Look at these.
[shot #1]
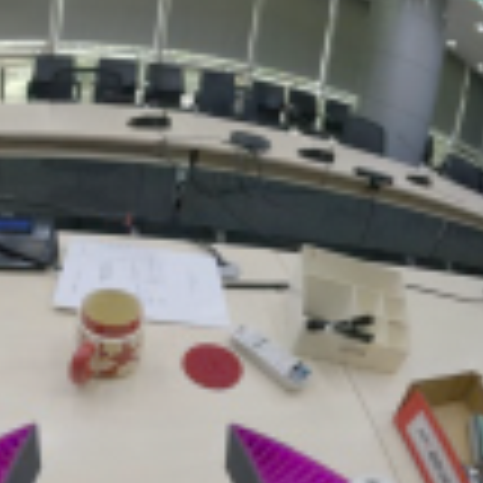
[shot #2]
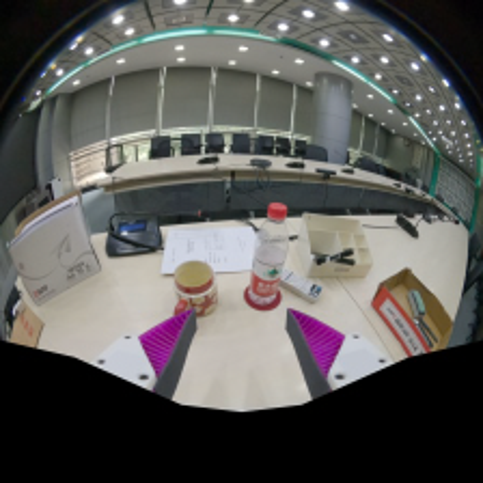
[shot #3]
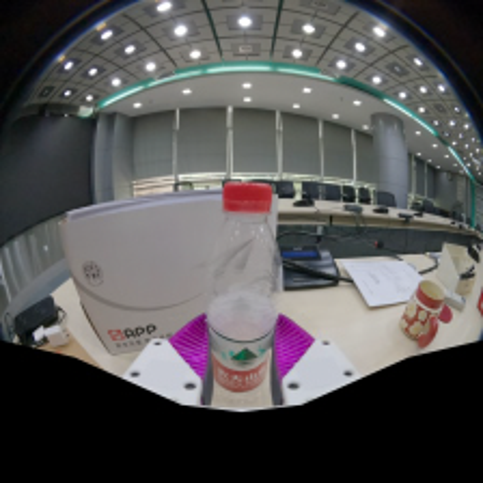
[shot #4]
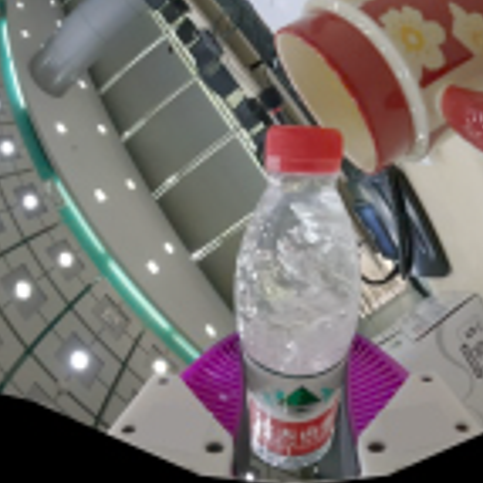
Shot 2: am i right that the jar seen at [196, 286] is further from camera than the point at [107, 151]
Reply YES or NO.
NO
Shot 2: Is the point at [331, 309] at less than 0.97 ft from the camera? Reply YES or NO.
NO
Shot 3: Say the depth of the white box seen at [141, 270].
0.6 ft from the camera.
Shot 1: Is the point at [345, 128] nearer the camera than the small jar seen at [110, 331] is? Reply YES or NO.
NO
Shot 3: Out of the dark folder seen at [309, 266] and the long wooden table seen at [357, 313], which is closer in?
The long wooden table, it seems.
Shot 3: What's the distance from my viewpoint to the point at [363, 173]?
Approximately 15.8 ft.
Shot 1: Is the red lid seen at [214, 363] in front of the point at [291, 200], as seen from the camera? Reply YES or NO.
YES
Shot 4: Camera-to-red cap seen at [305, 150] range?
Somewhere near 0.3 ft.
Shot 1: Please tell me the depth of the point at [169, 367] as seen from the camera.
Around 1.7 ft.
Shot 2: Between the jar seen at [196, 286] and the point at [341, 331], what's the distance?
Looks like 1.1 ft.
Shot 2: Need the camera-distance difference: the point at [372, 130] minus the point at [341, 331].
It's 16.3 ft farther away.
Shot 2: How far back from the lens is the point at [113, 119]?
Roughly 9.6 ft from the viewpoint.
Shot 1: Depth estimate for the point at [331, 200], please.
I'd estimate 7.1 ft.
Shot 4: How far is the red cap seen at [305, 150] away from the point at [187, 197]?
Looks like 16.6 ft.
